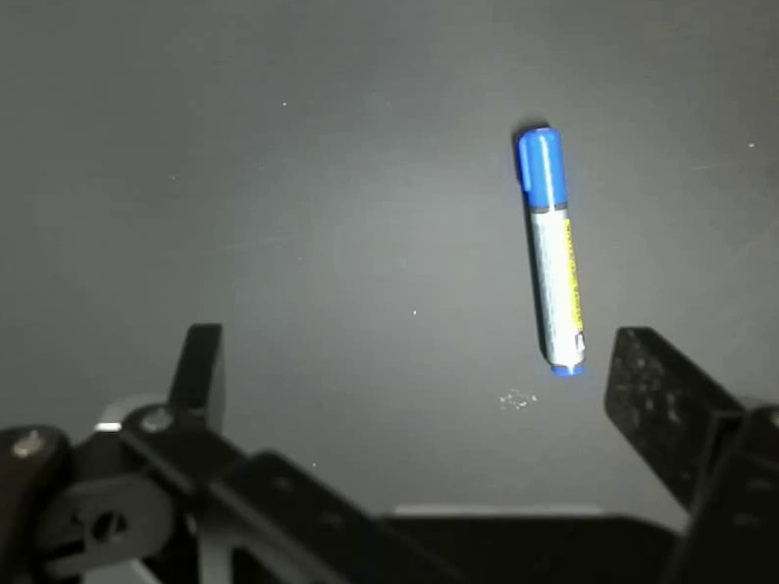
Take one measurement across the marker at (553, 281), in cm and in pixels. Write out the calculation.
True span ~ 13.2 cm
Opposite edges: (535, 126), (564, 375)
Span in the image = sqrt((564 - 535)**2 + (375 - 126)**2) = 251 px
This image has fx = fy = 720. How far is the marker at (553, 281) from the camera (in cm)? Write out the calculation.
Depth = focal length * true span / span in the image = 720 * 13.2 / 251 = 37.9 cm
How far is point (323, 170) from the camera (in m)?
0.373
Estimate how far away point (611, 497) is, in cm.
41.7
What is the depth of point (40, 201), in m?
0.391
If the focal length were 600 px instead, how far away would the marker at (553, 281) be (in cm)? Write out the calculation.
Depth = focal length * true span / span in the image = 600 * 13.2 / 251 = 31.6 cm
